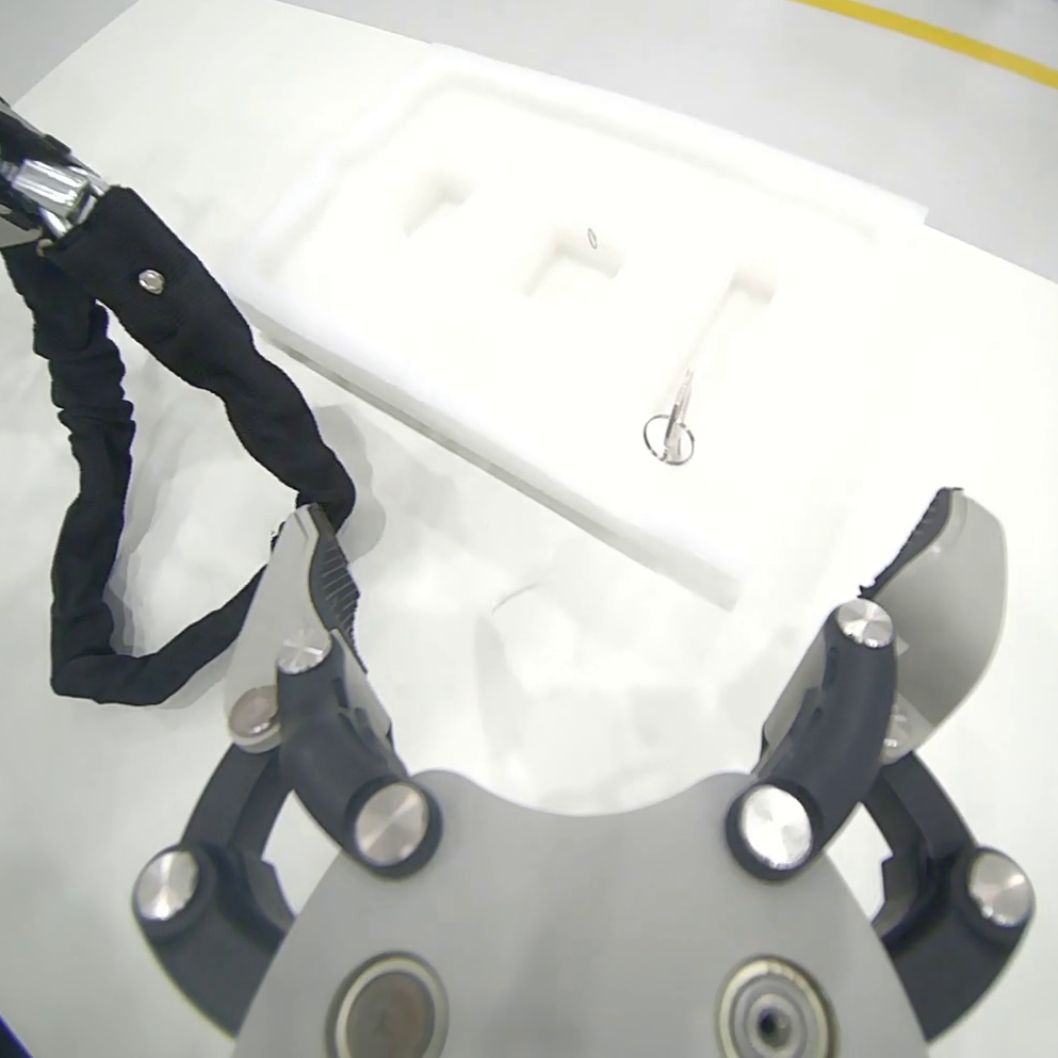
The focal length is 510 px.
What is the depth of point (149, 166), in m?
0.346
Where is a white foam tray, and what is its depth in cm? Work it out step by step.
Pixel: (518, 259)
Opposite edges: (323, 156), (855, 422)
Span in pixels = sqrt((855 - 323)^2 + (422 - 156)^2) = 595 px
Real span: about 32.2 cm
Depth = focal length * real span / span in pixels = 510 * 32.2 / 595 = 27.6 cm
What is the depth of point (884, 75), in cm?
122.9
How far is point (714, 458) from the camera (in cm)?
20.8
